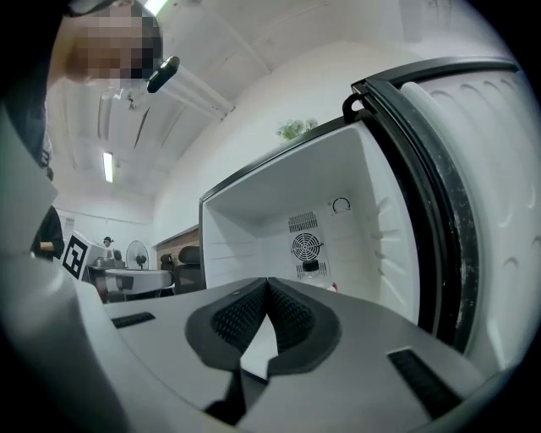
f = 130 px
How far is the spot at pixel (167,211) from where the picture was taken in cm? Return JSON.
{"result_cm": 216.6}

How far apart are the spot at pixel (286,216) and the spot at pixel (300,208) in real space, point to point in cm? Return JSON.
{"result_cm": 5.2}

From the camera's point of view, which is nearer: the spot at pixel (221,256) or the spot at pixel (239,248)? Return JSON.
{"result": "spot at pixel (221,256)"}

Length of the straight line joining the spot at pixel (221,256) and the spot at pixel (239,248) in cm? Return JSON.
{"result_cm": 6.8}

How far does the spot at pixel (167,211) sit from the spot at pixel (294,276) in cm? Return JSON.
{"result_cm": 279.3}

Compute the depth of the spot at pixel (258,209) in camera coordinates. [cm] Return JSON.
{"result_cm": 38.5}

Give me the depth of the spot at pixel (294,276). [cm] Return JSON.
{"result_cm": 37.4}

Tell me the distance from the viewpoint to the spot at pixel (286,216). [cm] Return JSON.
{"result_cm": 42.0}

